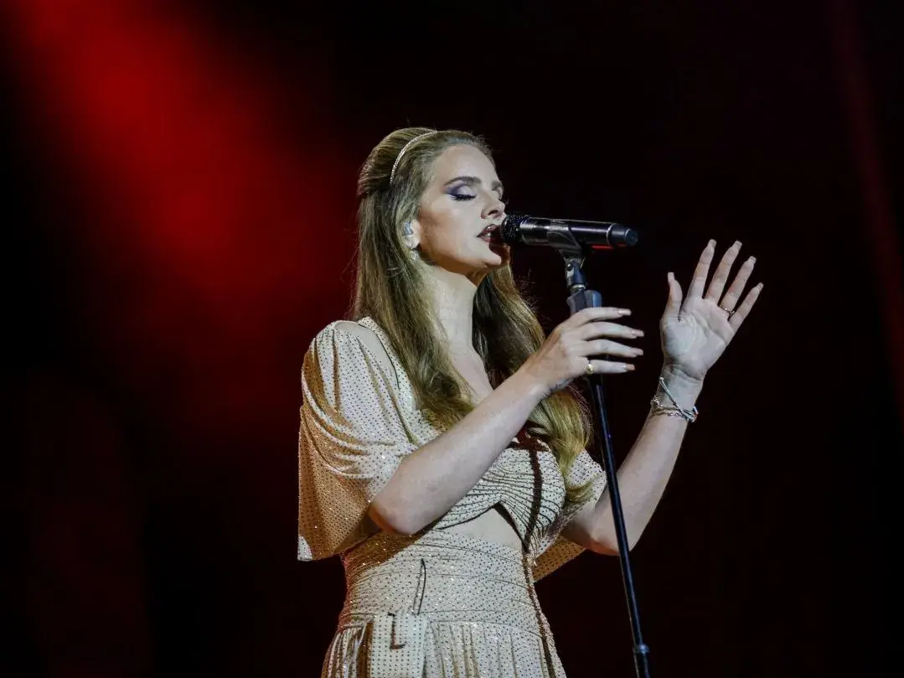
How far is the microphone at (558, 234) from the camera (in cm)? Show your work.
Edges: (498, 228), (638, 241)
True span across the view: about 16.7 cm
Span in the image = sqrt((638 - 498)^2 + (241 - 228)^2) = 141 px
Focal length: about 3020 px
Distance = focal length * true span / span in the image = 3020 * 16.7 / 141 = 357.7 cm
